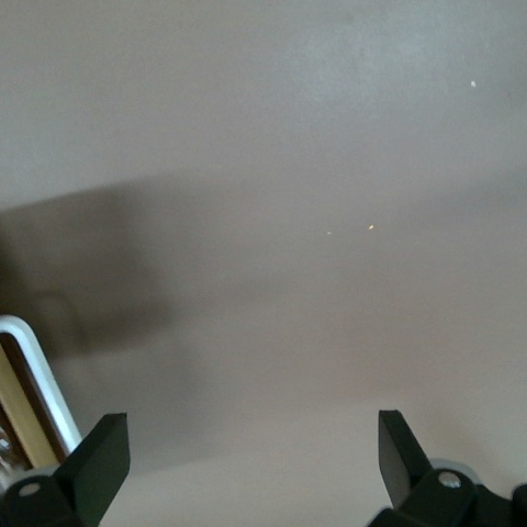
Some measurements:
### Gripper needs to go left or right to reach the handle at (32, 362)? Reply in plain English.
Going by the photo, left.

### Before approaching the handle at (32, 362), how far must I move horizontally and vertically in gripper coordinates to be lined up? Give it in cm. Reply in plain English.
Shift 18.1 centimeters left and 3.5 centimeters down.

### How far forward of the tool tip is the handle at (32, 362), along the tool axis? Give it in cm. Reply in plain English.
It's 16.2 centimeters.

